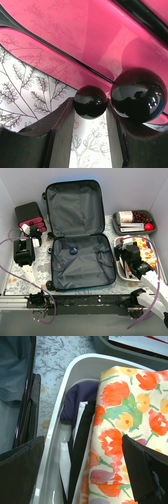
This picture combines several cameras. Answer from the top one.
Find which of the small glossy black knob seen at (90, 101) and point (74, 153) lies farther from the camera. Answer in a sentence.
Of the pair the small glossy black knob seen at (90, 101) and point (74, 153), the one farther out is point (74, 153).
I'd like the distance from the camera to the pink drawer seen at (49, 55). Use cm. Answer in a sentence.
The pink drawer seen at (49, 55) lies at roughly 12.0 cm from the camera.
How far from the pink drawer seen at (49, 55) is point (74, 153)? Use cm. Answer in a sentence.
The distance from point (74, 153) to the pink drawer seen at (49, 55) is 10.2 cm.
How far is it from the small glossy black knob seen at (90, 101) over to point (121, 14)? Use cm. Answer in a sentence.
distance from the small glossy black knob seen at (90, 101) to point (121, 14) is roughly 7.8 cm
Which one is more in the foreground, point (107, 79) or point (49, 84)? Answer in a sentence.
Checking point (107, 79) against point (49, 84), the one with less depth is point (107, 79).
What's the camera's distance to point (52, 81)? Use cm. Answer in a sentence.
In camera coordinates, point (52, 81) has a depth of 16.1 cm.
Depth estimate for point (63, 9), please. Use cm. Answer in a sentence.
The camera is separated from point (63, 9) by 7.4 cm.
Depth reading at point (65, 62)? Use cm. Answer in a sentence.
Point (65, 62) lies at roughly 12.0 cm from the camera.
